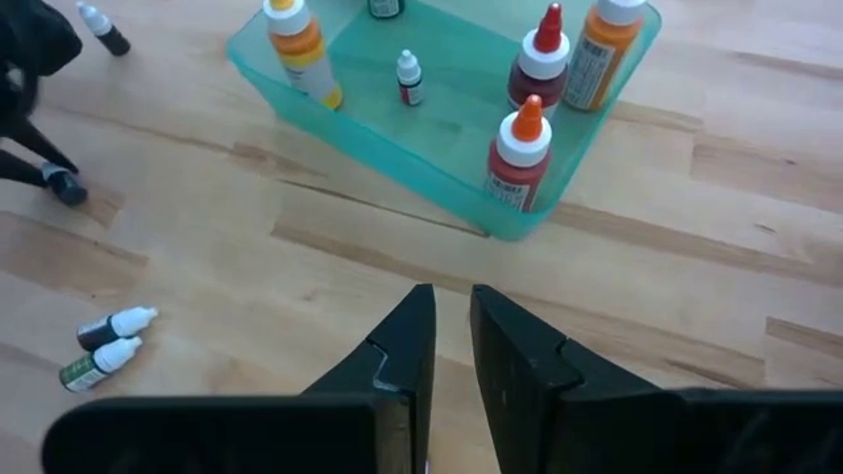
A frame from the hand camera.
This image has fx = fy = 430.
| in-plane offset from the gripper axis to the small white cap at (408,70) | Left 19 millimetres / up 59 millimetres. |
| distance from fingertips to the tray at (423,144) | 245 millimetres. |
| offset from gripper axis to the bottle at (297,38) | Left 92 millimetres / up 79 millimetres. |
